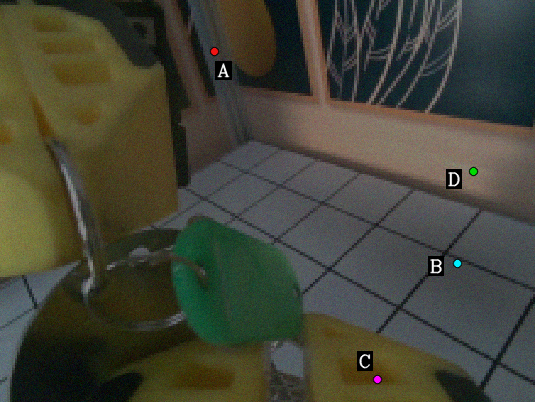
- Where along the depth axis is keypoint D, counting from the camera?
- Roughly 50.0 centimetres.
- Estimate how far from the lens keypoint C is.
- Roughly 7.2 centimetres.
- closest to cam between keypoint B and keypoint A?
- Keypoint B.
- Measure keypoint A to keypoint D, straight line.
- Roughly 54.4 centimetres.
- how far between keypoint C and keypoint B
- Roughly 40.9 centimetres.
